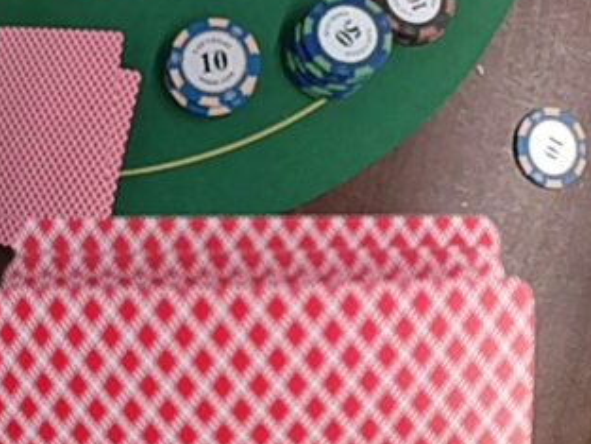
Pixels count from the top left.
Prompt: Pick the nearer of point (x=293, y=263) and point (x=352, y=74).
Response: point (x=293, y=263)

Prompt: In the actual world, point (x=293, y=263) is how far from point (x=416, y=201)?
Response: approximately 22 centimeters

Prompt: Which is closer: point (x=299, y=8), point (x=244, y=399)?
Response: point (x=244, y=399)

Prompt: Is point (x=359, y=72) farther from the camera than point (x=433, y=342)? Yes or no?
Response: yes

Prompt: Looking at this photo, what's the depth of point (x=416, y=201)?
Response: approximately 29 centimeters

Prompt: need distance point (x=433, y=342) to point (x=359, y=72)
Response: approximately 22 centimeters

